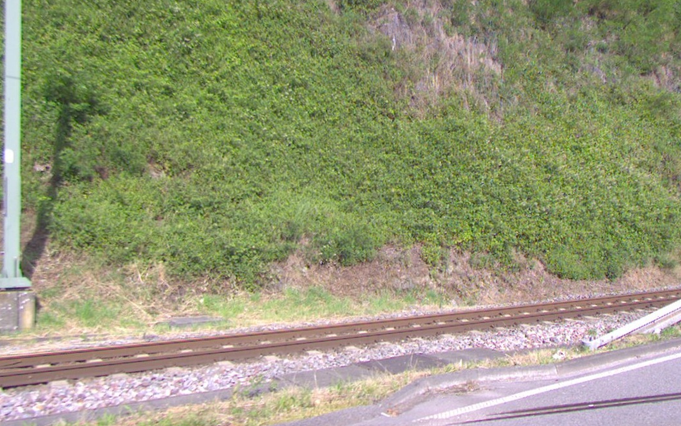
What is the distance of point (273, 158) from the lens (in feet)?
55.1

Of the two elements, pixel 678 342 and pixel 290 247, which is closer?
pixel 678 342

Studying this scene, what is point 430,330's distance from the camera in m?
10.0

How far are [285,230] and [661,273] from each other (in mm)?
13475

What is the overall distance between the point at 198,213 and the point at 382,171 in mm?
5618

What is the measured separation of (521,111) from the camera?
76.6 ft

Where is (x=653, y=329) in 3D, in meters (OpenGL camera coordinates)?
(4.64, -1.66, -9.16)

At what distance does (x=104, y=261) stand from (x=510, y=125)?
1434cm

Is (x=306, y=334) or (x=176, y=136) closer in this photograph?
(x=306, y=334)

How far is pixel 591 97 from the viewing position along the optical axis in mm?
25748

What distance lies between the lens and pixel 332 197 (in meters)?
16.7

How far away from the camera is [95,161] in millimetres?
14495

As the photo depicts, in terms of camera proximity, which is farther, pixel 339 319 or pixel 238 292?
pixel 238 292

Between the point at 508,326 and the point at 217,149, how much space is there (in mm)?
9065

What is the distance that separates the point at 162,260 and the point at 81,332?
2263mm

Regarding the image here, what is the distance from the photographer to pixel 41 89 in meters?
15.4

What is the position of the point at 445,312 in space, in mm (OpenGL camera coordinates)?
(2033, -1834, -12200)

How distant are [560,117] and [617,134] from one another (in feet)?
8.50

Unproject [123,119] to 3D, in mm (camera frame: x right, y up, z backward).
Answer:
(-5129, 2125, -15869)

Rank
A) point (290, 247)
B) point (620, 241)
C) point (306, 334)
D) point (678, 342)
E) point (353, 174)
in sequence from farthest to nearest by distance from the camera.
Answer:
1. point (620, 241)
2. point (353, 174)
3. point (290, 247)
4. point (306, 334)
5. point (678, 342)

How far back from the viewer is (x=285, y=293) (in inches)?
516

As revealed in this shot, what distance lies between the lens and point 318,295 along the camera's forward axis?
1329cm

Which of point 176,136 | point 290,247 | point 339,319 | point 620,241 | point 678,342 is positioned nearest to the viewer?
point 678,342
